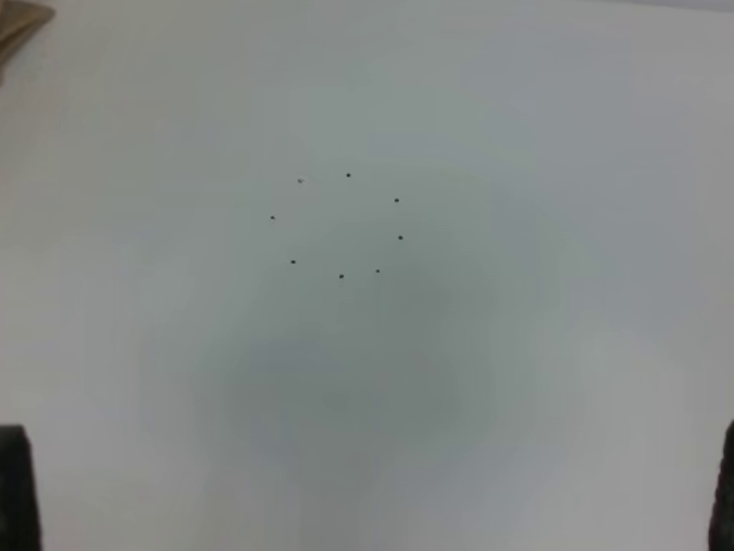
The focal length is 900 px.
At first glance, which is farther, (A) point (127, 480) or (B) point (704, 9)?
(B) point (704, 9)

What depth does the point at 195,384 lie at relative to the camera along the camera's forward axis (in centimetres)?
45.0

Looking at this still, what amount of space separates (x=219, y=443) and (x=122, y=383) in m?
0.060

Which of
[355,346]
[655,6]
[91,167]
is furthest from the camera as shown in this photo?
[655,6]

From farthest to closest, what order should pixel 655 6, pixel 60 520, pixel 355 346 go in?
pixel 655 6, pixel 355 346, pixel 60 520

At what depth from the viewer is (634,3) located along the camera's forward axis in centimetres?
69.2

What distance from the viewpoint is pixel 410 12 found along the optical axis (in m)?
0.671

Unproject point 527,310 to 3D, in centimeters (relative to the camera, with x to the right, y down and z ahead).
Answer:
(8.7, 1.9, 49.1)

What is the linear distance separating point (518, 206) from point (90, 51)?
313 millimetres

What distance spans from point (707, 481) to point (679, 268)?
5.24 inches

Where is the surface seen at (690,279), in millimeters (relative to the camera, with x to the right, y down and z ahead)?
(180, 2, 512)

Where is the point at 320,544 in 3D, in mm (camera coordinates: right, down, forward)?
(-20, 117, 400)

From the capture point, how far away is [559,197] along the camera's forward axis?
550 millimetres

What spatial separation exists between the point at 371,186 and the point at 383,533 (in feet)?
0.724

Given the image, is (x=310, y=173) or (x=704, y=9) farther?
(x=704, y=9)

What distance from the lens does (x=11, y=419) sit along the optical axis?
43.2 cm

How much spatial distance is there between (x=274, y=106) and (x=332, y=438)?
25.0cm

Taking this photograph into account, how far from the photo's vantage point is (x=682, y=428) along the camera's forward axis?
0.449 m

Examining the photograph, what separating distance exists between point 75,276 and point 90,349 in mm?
51

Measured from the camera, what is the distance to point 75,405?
1.441ft

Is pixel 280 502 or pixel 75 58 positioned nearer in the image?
pixel 280 502

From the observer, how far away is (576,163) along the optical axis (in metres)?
0.570

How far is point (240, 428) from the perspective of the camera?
43.6 centimetres
